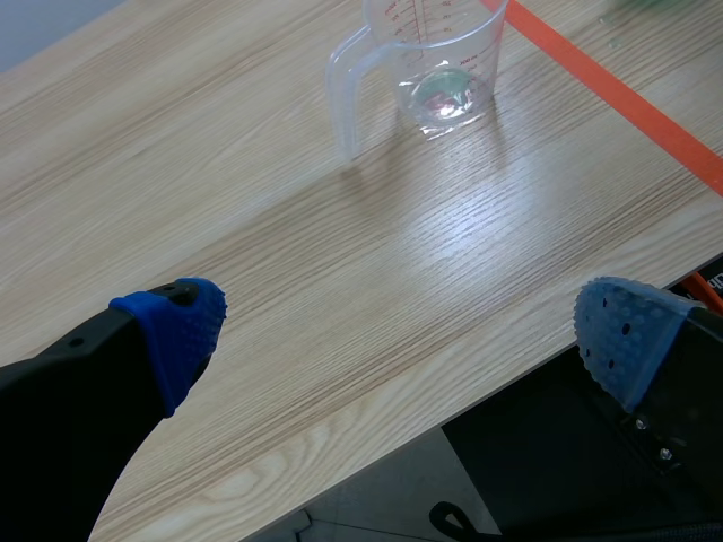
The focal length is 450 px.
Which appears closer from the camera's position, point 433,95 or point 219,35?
point 433,95

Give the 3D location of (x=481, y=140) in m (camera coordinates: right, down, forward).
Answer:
(0.085, -0.102, 0.323)

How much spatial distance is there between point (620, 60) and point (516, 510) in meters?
0.402

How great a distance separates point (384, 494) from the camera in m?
0.907

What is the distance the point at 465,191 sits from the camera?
310mm

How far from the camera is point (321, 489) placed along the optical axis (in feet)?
0.841

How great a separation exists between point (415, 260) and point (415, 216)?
3.4 cm

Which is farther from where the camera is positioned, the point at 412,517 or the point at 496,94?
the point at 412,517

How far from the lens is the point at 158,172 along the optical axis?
39.4 cm

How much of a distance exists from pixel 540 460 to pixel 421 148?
0.325 meters

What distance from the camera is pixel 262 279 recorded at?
32.2 cm

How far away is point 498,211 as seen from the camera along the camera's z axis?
0.298 m

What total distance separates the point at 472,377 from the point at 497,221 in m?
0.105

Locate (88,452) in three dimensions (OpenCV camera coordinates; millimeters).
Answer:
(-44, 28, 71)

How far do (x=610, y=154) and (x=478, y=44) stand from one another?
0.115 metres

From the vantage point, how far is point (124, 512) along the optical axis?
0.278 metres

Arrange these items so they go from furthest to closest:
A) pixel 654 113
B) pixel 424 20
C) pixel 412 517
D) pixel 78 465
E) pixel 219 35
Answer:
pixel 412 517 > pixel 219 35 > pixel 424 20 > pixel 654 113 > pixel 78 465

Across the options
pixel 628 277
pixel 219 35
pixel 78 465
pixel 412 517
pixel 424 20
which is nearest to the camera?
pixel 78 465

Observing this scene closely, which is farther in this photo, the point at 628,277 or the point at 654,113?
the point at 654,113

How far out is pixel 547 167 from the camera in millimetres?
302

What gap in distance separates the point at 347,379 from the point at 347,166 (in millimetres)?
164

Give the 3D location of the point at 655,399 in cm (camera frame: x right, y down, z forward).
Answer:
(5.6, 2.3, 8.5)

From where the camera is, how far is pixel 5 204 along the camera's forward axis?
428mm
